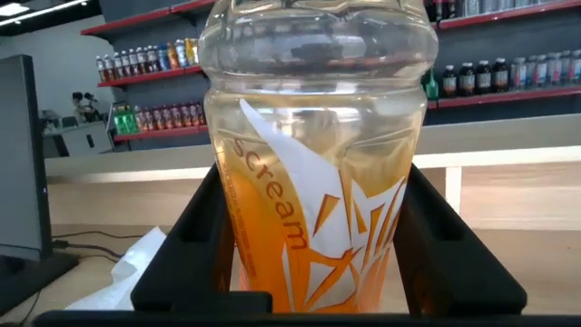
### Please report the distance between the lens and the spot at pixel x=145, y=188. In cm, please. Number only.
59.3

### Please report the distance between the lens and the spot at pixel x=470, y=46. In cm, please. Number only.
173.0

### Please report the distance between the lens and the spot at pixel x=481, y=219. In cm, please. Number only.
44.2

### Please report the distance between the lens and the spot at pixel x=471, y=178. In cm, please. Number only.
42.2

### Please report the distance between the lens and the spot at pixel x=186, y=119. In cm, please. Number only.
213.7

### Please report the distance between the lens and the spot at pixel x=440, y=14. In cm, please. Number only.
158.3

